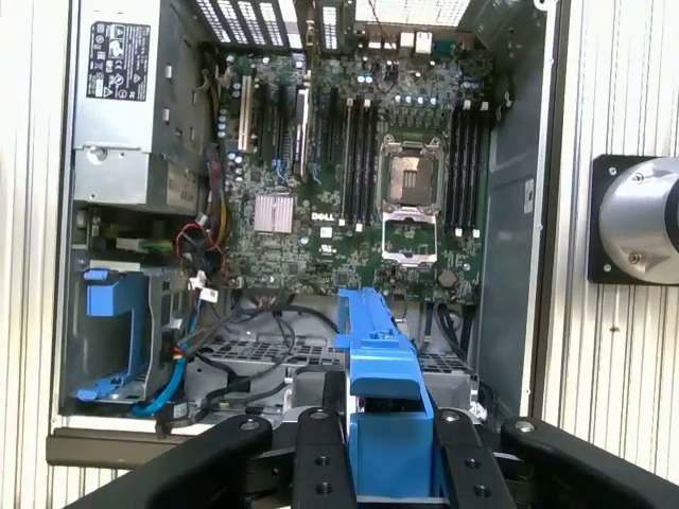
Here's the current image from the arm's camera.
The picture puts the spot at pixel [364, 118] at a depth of 50 centimetres.
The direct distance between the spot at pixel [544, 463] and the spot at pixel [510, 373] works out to 32 centimetres.
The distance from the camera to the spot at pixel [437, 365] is 46 centimetres.
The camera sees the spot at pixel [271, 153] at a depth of 50 centimetres.
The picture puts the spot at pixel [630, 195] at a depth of 49 centimetres.
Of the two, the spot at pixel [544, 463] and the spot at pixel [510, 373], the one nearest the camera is the spot at pixel [544, 463].
